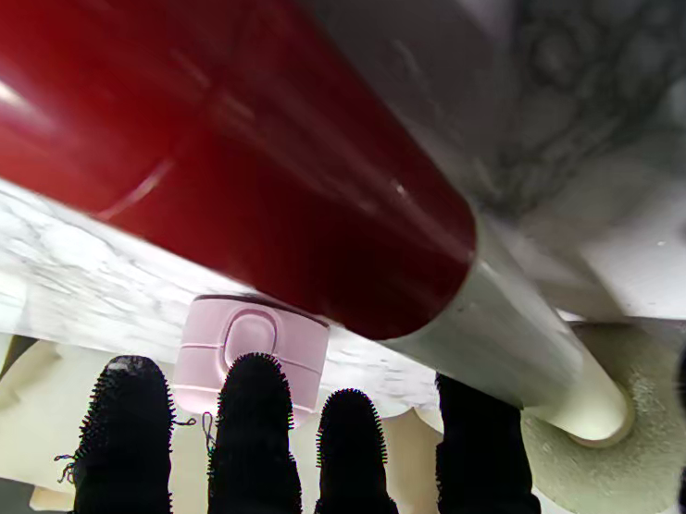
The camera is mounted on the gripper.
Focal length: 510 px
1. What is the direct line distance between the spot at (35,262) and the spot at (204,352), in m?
That's roughly 0.080 metres.
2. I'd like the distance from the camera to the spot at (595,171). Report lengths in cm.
Around 8.5 centimetres.
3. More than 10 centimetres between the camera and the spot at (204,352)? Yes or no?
Yes.
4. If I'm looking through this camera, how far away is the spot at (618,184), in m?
The depth is 0.087 metres.
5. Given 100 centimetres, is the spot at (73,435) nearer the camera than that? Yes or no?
Yes.
